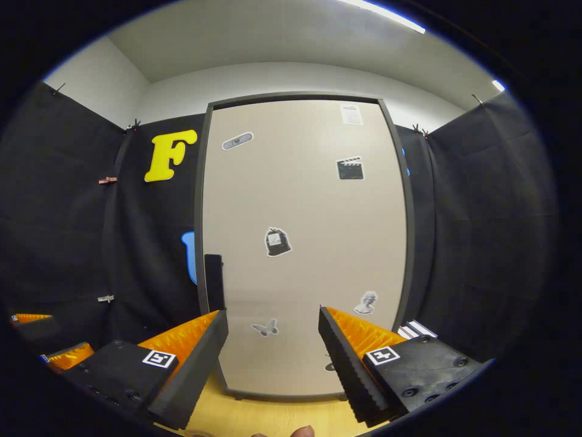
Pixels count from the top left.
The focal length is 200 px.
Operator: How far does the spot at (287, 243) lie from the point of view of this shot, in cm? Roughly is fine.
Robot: About 31 cm
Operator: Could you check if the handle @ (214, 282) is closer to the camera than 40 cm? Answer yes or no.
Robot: Yes
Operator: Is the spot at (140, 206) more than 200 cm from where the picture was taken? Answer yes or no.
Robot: No
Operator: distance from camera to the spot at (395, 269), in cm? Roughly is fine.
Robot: About 31 cm
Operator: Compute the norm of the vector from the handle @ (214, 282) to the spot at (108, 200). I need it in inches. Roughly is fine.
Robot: About 33 in
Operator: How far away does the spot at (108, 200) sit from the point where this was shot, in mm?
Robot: About 614 mm
